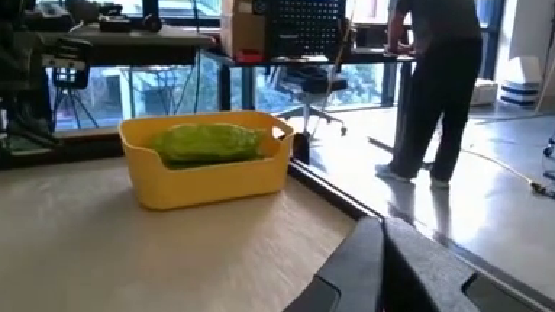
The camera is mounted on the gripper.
Input: Between point (309,9) and point (552,135), which is further from where the shot was taken?
Output: point (552,135)
Input: How far does point (154,224) lie from the point of view of this shot?
Output: 0.54 m
Input: Is point (549,263) at a shallower depth than point (305,25)? Write 1 for yes and 0 for no.
Output: 1
Input: Checking: how far is point (544,134) from my camera right now?
Output: 4.26 m
Input: Length of the straight line joining point (544,134) and point (309,9)?
Output: 3.00 m
